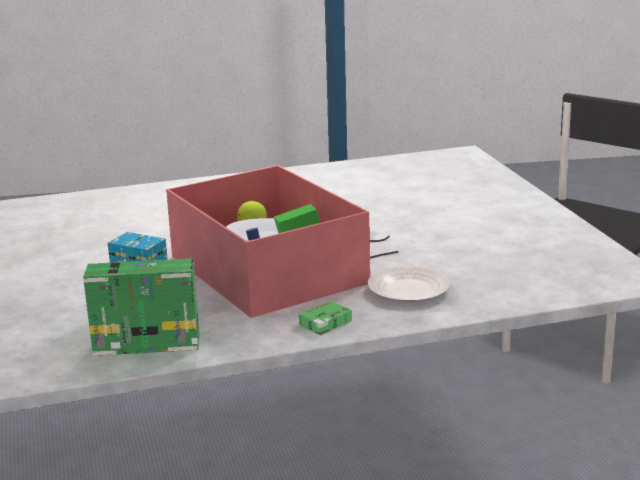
(1) Range to the box @ (x=142, y=306)?
Solution: 2.03 m
(2) is the point at (x=128, y=345) further away than 1 m from cam
(Y/N)
Solution: Y
(3) Determine whether the plate @ (x=408, y=283) is positioned farther from the camera than the point at (x=139, y=49). (Y/N)
Solution: N
(4) Give me the direct distance from the plate @ (x=408, y=283) to the box @ (x=142, y=306).
Solution: 0.61 m
(5) What is the distance between the camera and the point at (x=127, y=321)?
Solution: 2.04 m
